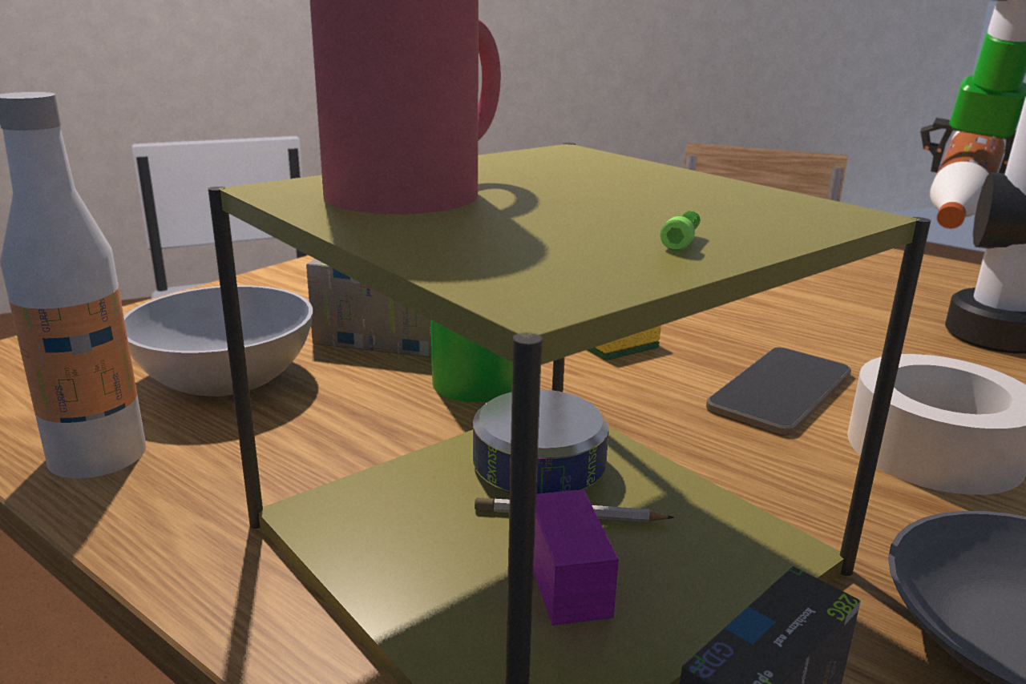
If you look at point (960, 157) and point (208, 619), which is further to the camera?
point (960, 157)

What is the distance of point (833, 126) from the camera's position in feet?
15.543

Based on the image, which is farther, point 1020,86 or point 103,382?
point 1020,86

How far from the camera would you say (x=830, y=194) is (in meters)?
2.202

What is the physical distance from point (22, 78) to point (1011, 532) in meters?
3.495

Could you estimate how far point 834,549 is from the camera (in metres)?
0.460

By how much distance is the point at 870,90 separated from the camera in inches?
187.14

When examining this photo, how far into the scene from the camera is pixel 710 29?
417.7 centimetres

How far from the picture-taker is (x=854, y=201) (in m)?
5.023

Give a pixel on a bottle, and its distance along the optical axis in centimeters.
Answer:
(65, 303), 48.5 centimeters

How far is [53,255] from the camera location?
475mm

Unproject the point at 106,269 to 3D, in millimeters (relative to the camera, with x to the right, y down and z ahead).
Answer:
(-244, -44, 500)

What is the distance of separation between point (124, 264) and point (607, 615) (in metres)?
3.483

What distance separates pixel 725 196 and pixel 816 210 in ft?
0.146

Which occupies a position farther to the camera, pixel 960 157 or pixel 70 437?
pixel 960 157

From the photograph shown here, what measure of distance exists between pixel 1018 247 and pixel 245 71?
3205 mm

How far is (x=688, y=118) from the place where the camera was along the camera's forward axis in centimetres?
431.4

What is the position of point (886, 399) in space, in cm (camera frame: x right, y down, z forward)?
(18.5, 2.8, 41.2)
